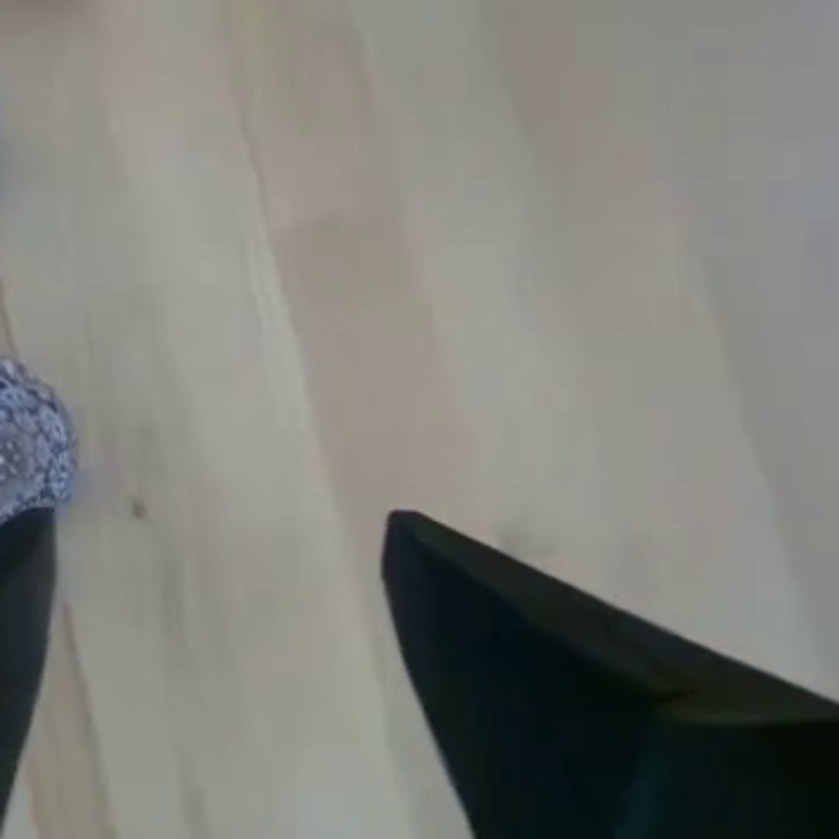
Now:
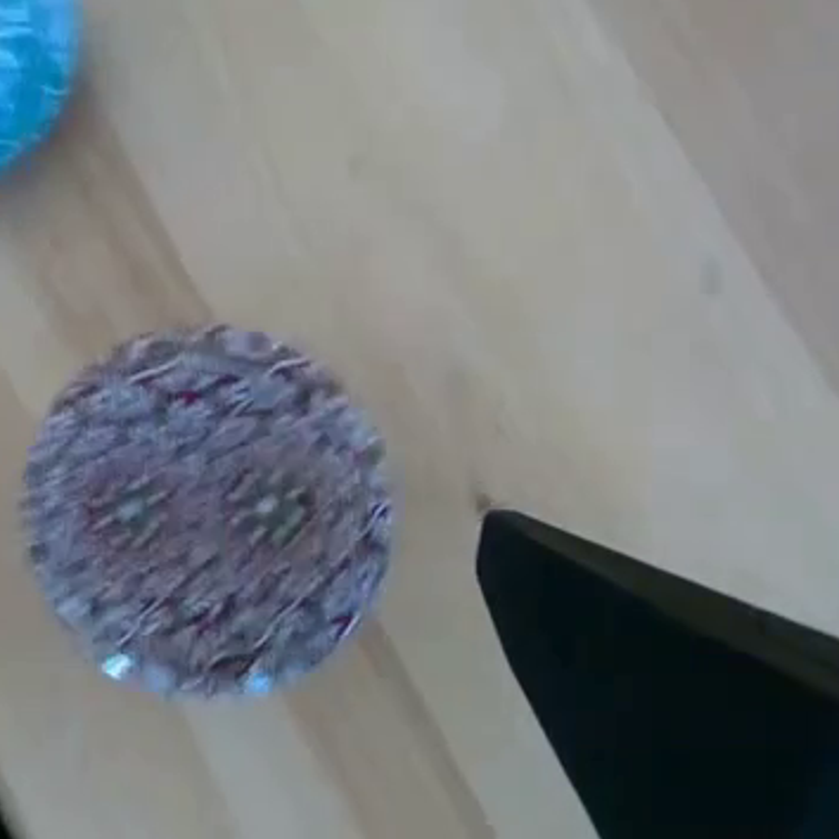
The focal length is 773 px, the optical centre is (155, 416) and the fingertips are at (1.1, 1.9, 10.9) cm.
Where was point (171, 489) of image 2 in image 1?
out of view
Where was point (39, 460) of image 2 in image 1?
out of view
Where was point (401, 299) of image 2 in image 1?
[128, 375]
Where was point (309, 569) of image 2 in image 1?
[11, 499]
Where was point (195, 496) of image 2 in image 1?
out of view
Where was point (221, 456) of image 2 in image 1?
out of view
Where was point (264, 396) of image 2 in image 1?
[17, 401]
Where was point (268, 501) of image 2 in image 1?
[2, 457]
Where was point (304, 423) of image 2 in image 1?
[33, 420]
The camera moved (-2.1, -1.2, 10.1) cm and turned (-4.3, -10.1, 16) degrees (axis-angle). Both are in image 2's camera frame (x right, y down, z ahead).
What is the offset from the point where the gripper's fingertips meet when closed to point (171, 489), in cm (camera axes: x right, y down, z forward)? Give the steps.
In image 1: out of view, so can't triangulate
Depth ≈ 12.8 cm
Right of the camera = (x - centre x) · depth / focal length = (171 - 155) · 12.8 / 773 = 0.3 cm
Down from the camera = (y - centre y) · depth / focal length = (489 - 416) · 12.8 / 773 = 1.2 cm
Offset = (right, down, depth) - fingertips = (0.3, 1.2, 12.8) - (1.1, 1.9, 10.9) = (-0.8, -0.7, 1.9) cm
Between the fingers? no
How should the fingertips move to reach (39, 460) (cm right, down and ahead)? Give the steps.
In image 1: out of view, so can't triangulate
Depth ≈ 13.4 cm
Right of the camera = (x - centre x) · depth / focal length = (39 - 155) · 13.4 / 773 = -2.0 cm
Down from the camera = (y - centre y) · depth / focal length = (460 - 416) · 13.4 / 773 = 0.8 cm
Offset = (right, down, depth) - fingertips = (-2.0, 0.8, 13.4) - (1.1, 1.9, 10.9) = (-3.1, -1.1, 2.5) cm
Between the fingers? no
